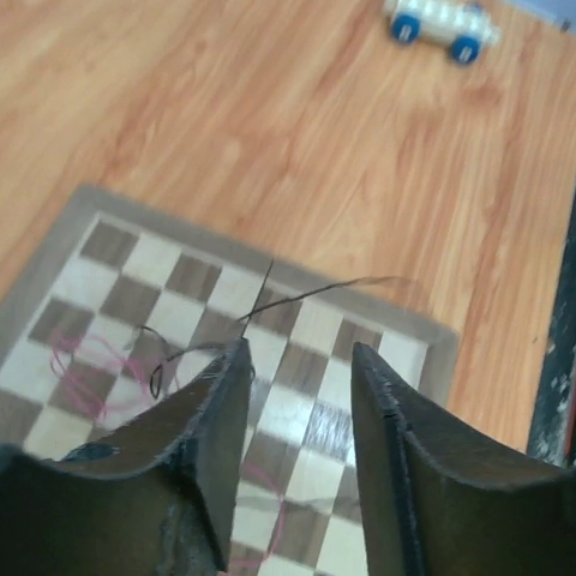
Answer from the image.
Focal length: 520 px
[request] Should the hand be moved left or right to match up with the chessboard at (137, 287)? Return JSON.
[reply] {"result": "left"}
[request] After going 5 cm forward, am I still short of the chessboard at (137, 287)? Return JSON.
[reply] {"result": true}
